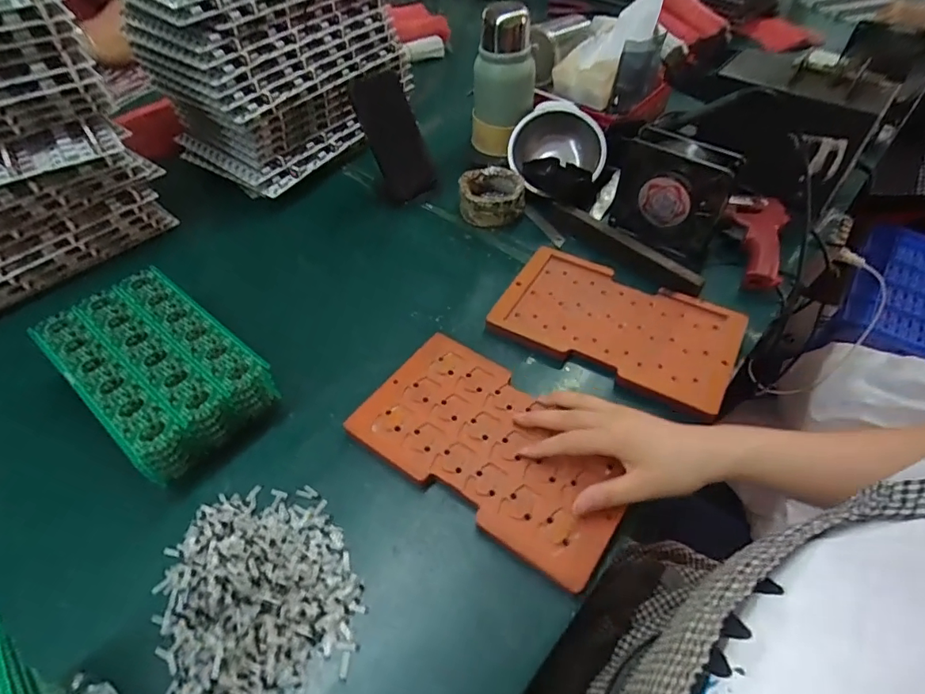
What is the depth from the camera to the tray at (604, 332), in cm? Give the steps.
Opposite edges: (509, 284), (733, 376)
Real span across the view ≈ 26.1 cm
Span in pixels = √((733 − 509)² + (376 − 284)²) = 242 px
Focal length ≈ 510 px
Depth = focal length × real span / span in pixels = 510 × 26.1 / 242 = 55.0 cm
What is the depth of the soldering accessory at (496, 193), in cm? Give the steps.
Opposite edges: (459, 194), (525, 194)
Real span across the view ≈ 8.7 cm
Span in pixels = 525 − 459 = 66 px
Depth = focal length × real span / span in pixels = 510 × 8.7 / 66 = 67.2 cm
